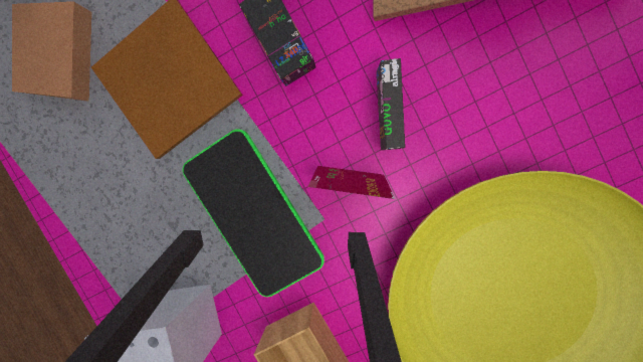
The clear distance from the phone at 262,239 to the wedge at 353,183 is 3 cm.
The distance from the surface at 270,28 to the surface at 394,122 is 13 cm.
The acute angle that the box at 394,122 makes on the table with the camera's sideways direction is 85 deg.
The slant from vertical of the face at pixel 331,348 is 0 deg.
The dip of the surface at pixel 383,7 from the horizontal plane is 18 deg.
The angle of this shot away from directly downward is 7 deg.
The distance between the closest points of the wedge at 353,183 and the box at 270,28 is 8 cm.
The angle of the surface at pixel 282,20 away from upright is 90 deg.
